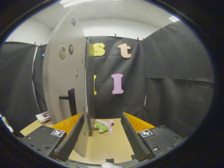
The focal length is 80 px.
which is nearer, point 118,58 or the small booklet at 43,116 the small booklet at 43,116
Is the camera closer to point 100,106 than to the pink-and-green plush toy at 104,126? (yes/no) no
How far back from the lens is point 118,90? 101.7 centimetres
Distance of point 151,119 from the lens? 85.5 centimetres
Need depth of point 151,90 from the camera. 91.9 centimetres
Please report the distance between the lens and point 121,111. 104.5 centimetres
